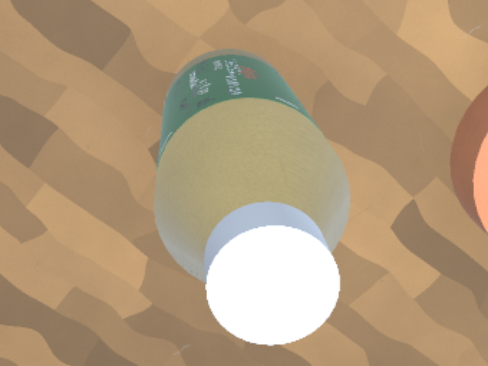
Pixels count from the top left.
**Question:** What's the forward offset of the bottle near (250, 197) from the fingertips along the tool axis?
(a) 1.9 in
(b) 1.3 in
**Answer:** a

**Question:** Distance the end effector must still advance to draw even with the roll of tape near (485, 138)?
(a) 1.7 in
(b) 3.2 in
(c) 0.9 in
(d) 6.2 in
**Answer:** d

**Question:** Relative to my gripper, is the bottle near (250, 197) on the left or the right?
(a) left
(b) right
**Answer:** b

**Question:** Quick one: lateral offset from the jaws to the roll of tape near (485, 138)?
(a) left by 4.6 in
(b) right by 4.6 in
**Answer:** b

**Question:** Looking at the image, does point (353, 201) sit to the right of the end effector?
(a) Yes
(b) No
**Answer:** a

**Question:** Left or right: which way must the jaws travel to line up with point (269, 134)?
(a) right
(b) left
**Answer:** a

